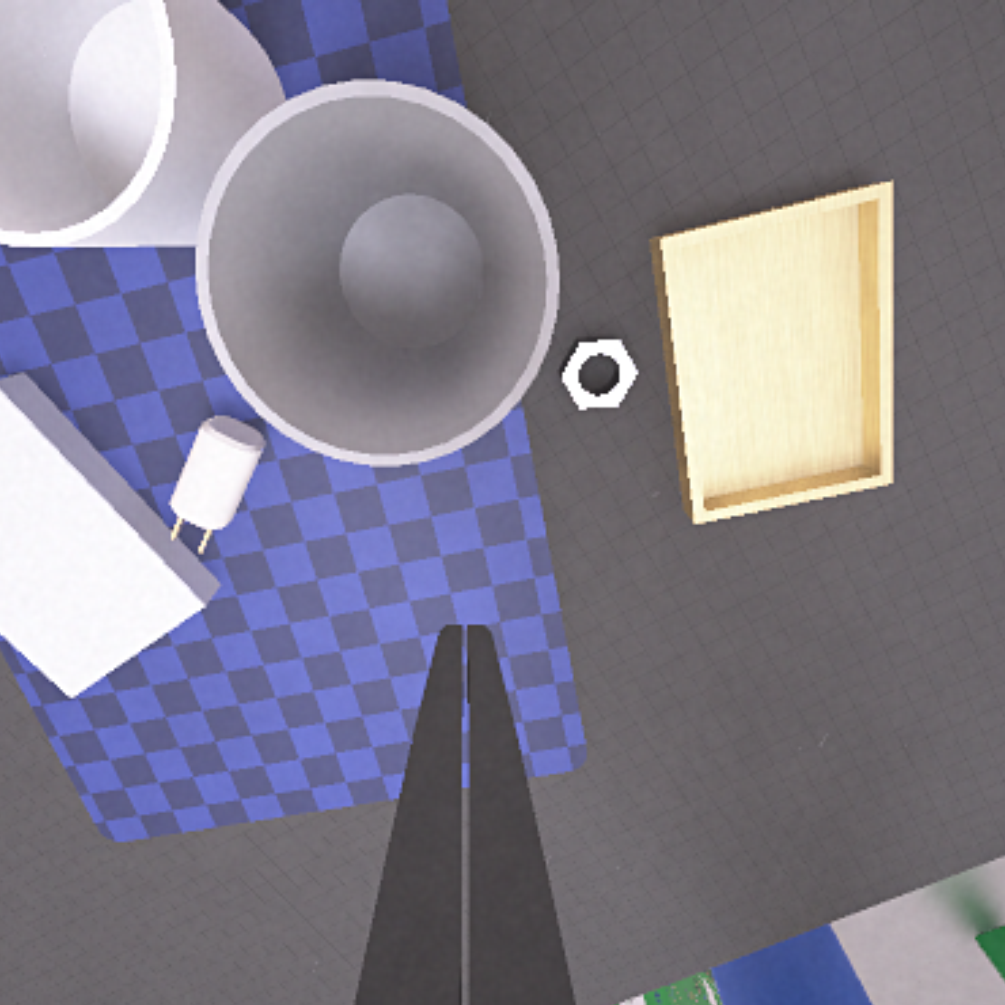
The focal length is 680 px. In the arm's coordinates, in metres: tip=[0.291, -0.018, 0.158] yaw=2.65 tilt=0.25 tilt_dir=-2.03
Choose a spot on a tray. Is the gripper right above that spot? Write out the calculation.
Tray: pixel (780, 351)
Spot straight below the gripper: (469, 383)
Gap right in the image ≈ 0.124 m
Gap up in the image ≈ 0.013 m
Image right, in the arm's axes = (cos(yaw), sin(yaw)) = (cos(2.65), sin(2.65)) = (-0.882, 0.472)
Image up, in the arm's axes = (-sin(yaw), cos(yaw)) = (-0.472, -0.882)
Move = gap right × image right + gap up × image up = 0.124 × (-0.882, 0.472) + 0.013 × (-0.472, -0.882) = (-0.116, 0.047) m
Goal = tip + move = (0.291, -0.018) + (-0.116, 0.047) = (0.175, 0.029) m
Length of the move = √((-0.116)² + 0.047²) = 0.125 m
Lined up (within 0.02 m)? 0.125 ≥ 0.02, so no
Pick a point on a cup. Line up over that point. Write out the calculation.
Cup: pixel (376, 272)
Spot straight below the gripper: (469, 383)
Gap right in the image ≈ -0.036 m
Gap up in the image ≈ 0.043 m
Image right, in the arm's axes = (cos(yaw), sin(yaw)) = (cos(2.65), sin(2.65)) = (-0.882, 0.472)
Image up, in the arm's axes = (-sin(yaw), cos(yaw)) = (-0.472, -0.882)
Move = gap right × image right + gap up × image up = -0.036 × (-0.882, 0.472) + 0.043 × (-0.472, -0.882) = (0.011, -0.055) m
Goal = tip + move = (0.291, -0.018) + (0.011, -0.055) = (0.302, -0.073) m
Length of the move = √(0.011² + (-0.055)²) = 0.056 m
Lined up before moving (within 0.02 m)? 0.056 ≥ 0.02, so no
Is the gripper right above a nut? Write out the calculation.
Nut: pixel (612, 384)
Spot straight below the gripper: (469, 383)
Gap right in the image ≈ 0.058 m
Gap up in the image ≈ 0.000 m
Image right, in the arm's axes = (cos(yaw), sin(yaw)) = (cos(2.65), sin(2.65)) = (-0.882, 0.472)
Image up, in the arm's axes = (-sin(yaw), cos(yaw)) = (-0.472, -0.882)
Move = gap right × image right + gap up × image up = 0.058 × (-0.882, 0.472) + 0.000 × (-0.472, -0.882) = (-0.051, 0.027) m
Goal = tip + move = (0.291, -0.018) + (-0.051, 0.027) = (0.240, 0.009) m
Length of the move = √((-0.051)² + 0.027²) = 0.058 m
Lined up (within 0.02 m)? 0.058 ≥ 0.02, so no
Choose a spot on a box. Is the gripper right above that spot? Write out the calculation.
Box: pixel (42, 536)
Spot straight below the gripper: (469, 383)
Gap right in the image ≈ -0.179 m
Gap up in the image ≈ -0.060 m
Image right, in the arm's axes = (cos(yaw), sin(yaw)) = (cos(2.65), sin(2.65)) = (-0.882, 0.472)
Image up, in the arm's axes = (-sin(yaw), cos(yaw)) = (-0.472, -0.882)
Move = gap right × image right + gap up × image up = -0.179 × (-0.882, 0.472) + (-0.060) × (-0.472, -0.882) = (0.186, -0.032) m
Goal = tip + move = (0.291, -0.018) + (0.186, -0.032) = (0.477, -0.050) m
Length of the move = √(0.186² + (-0.032)²) = 0.189 m
Lined up (within 0.02 m)? 0.189 ≥ 0.02, so no
